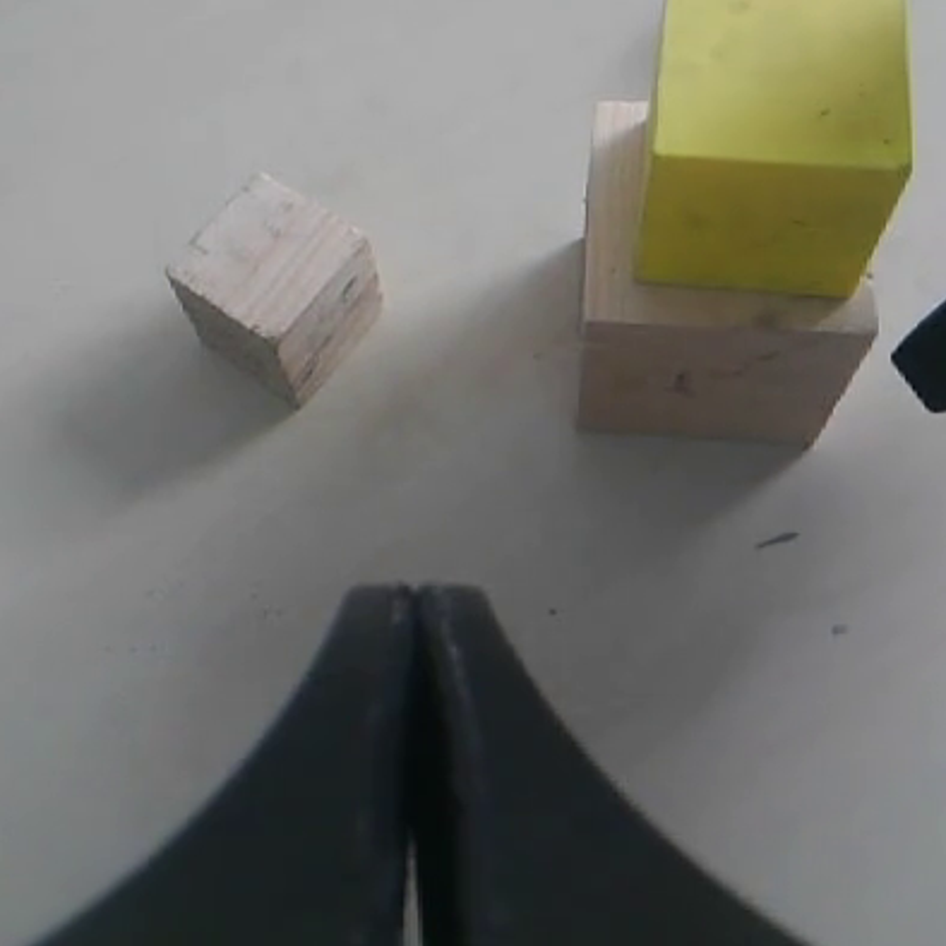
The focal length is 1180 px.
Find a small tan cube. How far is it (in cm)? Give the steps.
Pixel: (277, 282)
Edge pixels: (206, 226), (351, 344)
Size in the image = √((351 − 206)² + (344 − 226)²) = 187 px
Real size ≈ 6.5 cm
Depth = focal length × real size ÷ size in the image = 1180 × 6.5 ÷ 187 = 41.0 cm
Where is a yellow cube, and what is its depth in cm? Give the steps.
Pixel: (779, 130)
Edge pixels: (651, 123), (910, 144)
Size in the image = √((910 − 651)² + (144 − 123)²) = 260 px
Real size ≈ 6.0 cm
Depth = focal length × real size ÷ size in the image = 1180 × 6.0 ÷ 260 = 27.2 cm
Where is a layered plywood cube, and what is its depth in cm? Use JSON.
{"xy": [697, 363], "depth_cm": 35.2}
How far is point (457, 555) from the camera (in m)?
0.39
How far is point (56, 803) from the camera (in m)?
0.36
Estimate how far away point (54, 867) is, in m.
0.36
